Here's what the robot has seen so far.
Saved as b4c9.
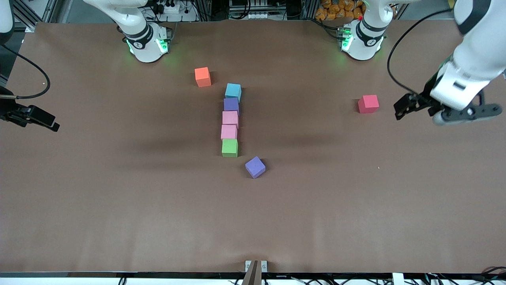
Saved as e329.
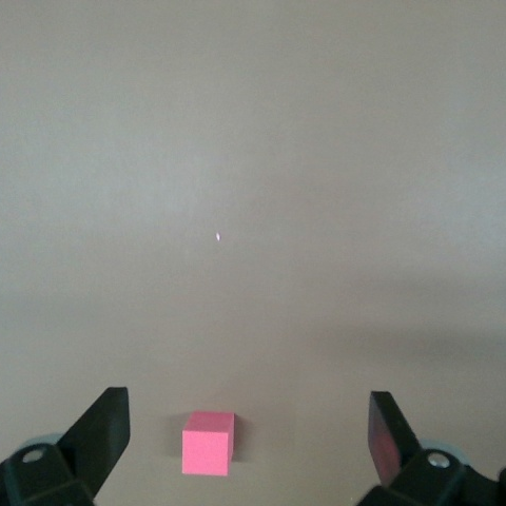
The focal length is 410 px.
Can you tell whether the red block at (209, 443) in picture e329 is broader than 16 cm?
No
